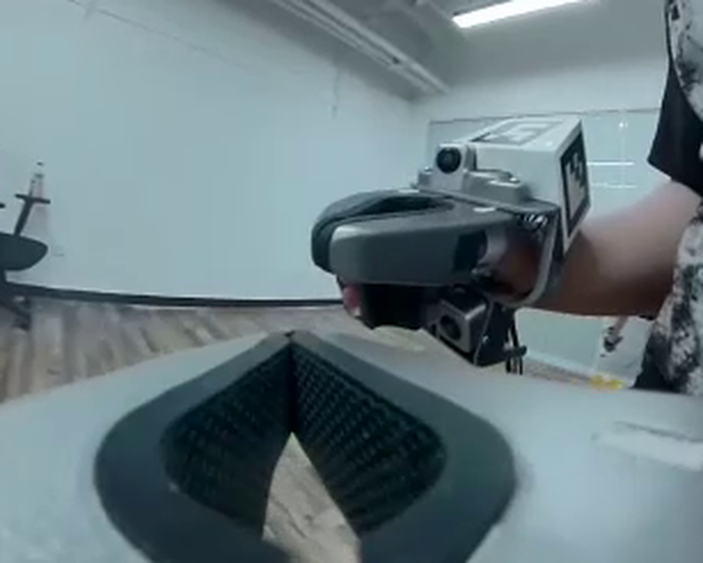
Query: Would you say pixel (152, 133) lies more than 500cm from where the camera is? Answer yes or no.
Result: no
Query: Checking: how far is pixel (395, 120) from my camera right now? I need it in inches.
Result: 156.4in
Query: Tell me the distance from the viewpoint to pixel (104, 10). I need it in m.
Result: 1.561m
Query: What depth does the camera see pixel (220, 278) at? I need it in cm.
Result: 297.4cm
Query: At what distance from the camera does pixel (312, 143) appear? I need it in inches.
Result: 127.3in
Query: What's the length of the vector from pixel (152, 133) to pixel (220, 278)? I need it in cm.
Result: 139.1cm
